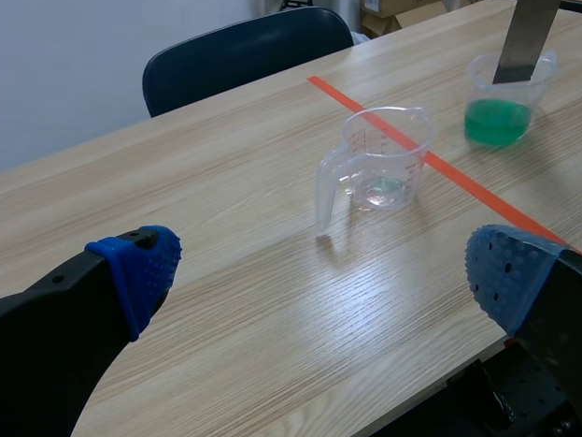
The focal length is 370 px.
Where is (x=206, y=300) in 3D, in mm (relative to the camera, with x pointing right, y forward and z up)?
(-84, 365, -82)

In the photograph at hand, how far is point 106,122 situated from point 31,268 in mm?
620

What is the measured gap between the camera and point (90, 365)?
80 mm

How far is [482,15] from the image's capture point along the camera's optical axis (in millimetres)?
772

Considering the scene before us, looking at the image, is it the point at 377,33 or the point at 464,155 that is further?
the point at 377,33

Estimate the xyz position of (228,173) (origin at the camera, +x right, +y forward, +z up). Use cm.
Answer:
(-8.6, 50.8, 6.2)

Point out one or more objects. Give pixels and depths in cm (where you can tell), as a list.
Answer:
- green cup (502,111): 42.9 cm
- clear cup (380,159)

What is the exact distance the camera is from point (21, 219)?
0.503m

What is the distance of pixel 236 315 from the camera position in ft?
1.141

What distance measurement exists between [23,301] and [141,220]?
42.6cm

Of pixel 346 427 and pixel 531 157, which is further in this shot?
pixel 531 157

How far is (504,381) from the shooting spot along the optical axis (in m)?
0.460

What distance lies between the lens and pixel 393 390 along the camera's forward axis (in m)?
0.280

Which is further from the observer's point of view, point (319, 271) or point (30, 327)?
point (319, 271)

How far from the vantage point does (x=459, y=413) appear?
449 mm

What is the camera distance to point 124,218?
0.473m

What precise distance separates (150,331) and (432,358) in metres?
0.256

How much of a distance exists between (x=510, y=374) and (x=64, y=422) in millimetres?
537
